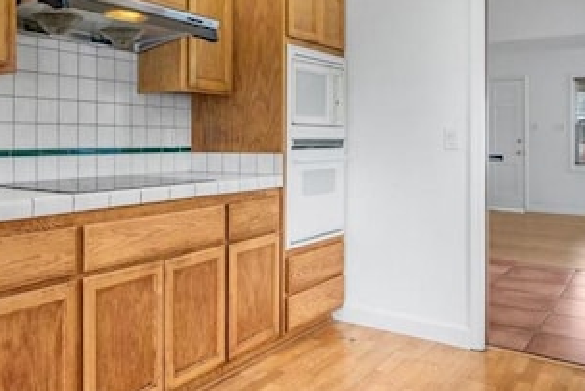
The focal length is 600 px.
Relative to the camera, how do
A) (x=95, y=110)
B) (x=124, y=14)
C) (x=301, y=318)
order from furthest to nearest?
(x=301, y=318), (x=95, y=110), (x=124, y=14)

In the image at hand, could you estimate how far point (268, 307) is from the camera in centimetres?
309

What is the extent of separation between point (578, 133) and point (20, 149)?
25.9ft

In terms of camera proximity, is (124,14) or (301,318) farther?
(301,318)

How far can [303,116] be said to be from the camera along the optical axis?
326cm

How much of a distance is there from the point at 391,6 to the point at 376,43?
226 mm

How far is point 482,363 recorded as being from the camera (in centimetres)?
325

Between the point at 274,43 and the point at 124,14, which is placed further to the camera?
the point at 274,43

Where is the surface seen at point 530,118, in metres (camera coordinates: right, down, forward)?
(3.23, -1.10, 8.79)

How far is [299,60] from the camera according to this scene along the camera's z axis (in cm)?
321

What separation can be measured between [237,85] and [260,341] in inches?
52.7

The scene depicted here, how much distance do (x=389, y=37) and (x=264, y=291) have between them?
1.67 m

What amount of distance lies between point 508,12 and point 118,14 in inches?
246

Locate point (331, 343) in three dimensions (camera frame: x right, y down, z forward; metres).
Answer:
(0.19, 0.80, 3.42)

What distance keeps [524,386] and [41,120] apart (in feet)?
8.22

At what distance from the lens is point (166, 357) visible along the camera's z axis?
242cm

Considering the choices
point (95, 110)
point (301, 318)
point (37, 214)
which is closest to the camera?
point (37, 214)

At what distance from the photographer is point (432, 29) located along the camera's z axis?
346 cm

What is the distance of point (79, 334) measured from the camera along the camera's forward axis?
2019 mm

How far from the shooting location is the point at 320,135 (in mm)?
3417

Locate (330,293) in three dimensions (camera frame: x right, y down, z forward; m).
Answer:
(0.20, 0.56, 3.62)

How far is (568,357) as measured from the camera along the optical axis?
132 inches

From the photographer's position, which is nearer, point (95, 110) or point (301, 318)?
point (95, 110)
